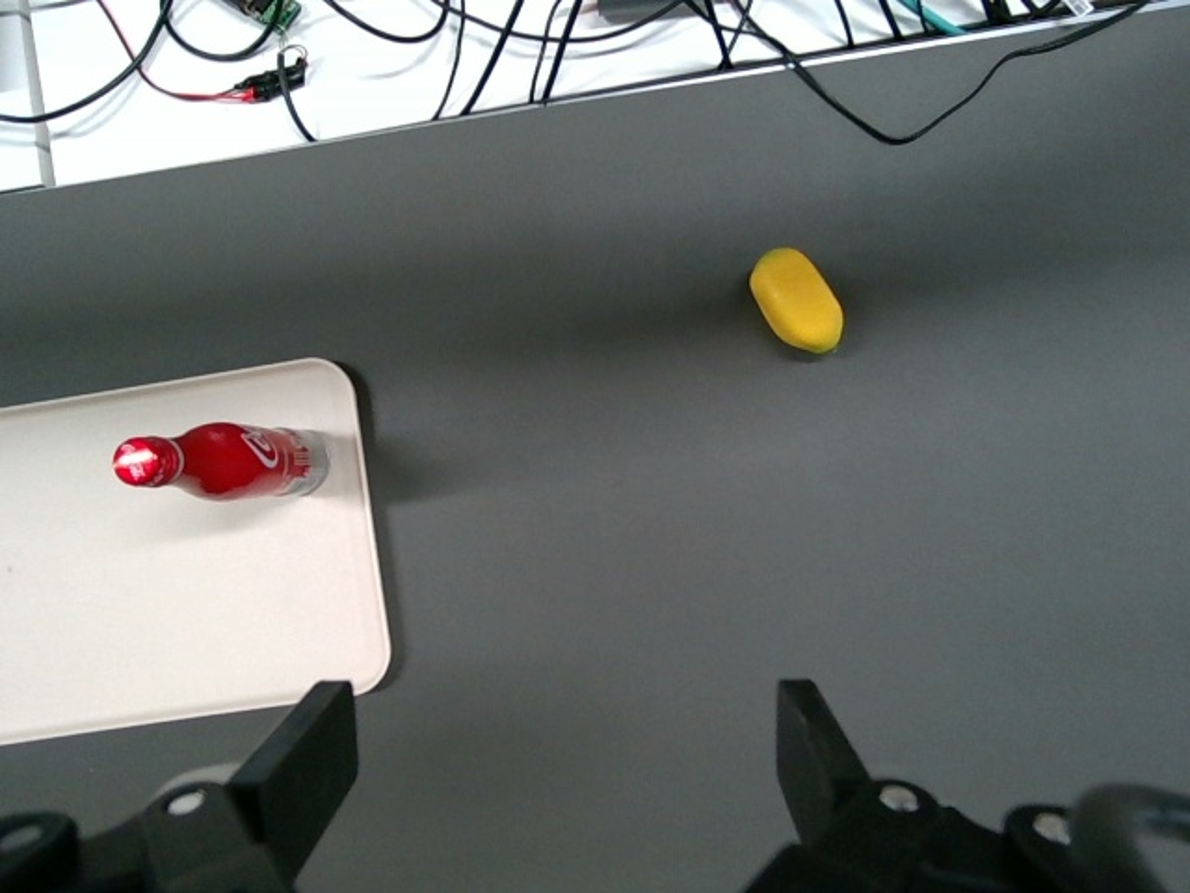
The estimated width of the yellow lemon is 5 centimetres.
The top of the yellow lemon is 5 centimetres above the table.
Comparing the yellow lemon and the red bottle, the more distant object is the yellow lemon.
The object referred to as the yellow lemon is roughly 8 centimetres long.
